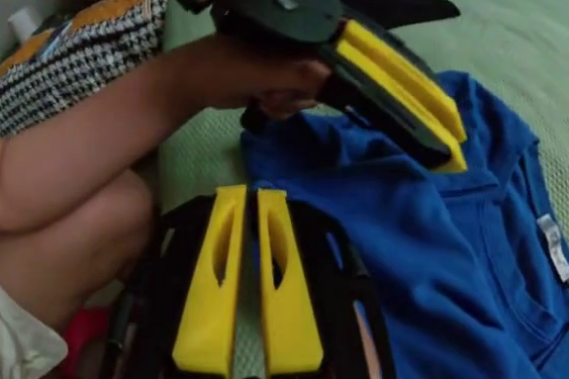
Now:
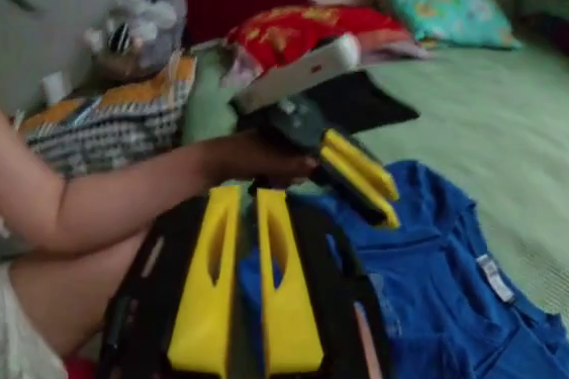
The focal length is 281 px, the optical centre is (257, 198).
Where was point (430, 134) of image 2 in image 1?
[474, 38]
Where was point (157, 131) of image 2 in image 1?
[135, 47]
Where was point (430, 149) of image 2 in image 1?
[475, 57]
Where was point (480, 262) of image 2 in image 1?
[542, 224]
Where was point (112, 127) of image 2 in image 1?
[85, 53]
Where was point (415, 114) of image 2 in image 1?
[455, 12]
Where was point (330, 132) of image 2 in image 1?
[355, 26]
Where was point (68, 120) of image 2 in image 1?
[37, 56]
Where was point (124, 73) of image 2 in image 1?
out of view
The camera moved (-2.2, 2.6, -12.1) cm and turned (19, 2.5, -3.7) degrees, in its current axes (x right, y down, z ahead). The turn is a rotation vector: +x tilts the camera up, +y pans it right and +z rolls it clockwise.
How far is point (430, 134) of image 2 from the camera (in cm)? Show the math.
Same point in image 1: (474, 38)
Lens distortion: too large to triangulate
Depth ≈ 53.2 cm
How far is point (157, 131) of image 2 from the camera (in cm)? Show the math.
Same point in image 1: (135, 47)
Lens distortion: too large to triangulate
Depth ≈ 94.5 cm
